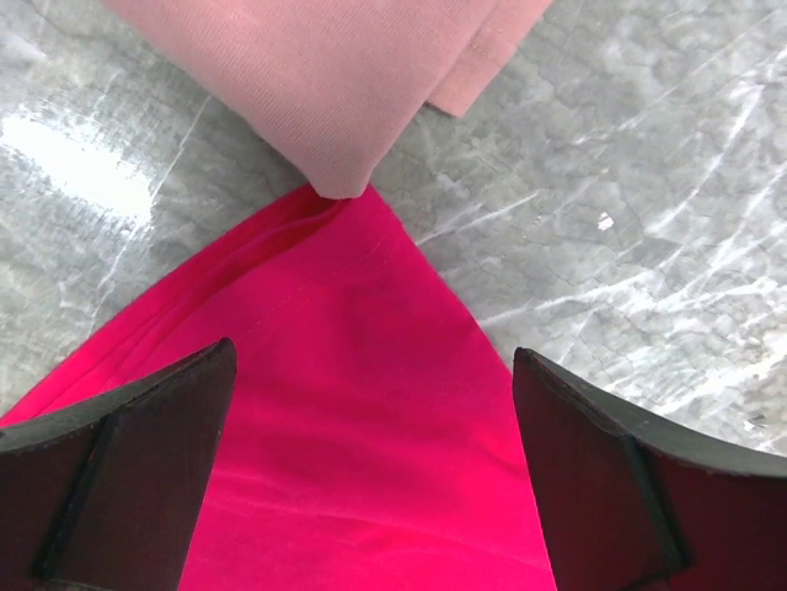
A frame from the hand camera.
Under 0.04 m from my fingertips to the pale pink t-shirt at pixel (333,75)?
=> No
